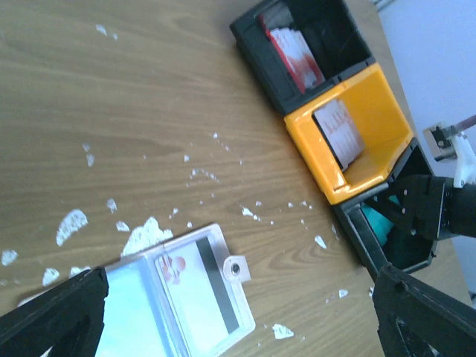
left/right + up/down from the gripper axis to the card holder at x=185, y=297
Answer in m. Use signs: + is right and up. (-0.043, -0.116)
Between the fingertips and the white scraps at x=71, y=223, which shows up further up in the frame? the white scraps at x=71, y=223
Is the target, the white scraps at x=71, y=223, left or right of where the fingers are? left
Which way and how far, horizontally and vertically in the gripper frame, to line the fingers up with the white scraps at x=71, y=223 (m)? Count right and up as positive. (-0.120, -0.045)
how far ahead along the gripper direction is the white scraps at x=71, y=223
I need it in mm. 104
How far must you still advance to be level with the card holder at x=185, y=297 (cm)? 10.2
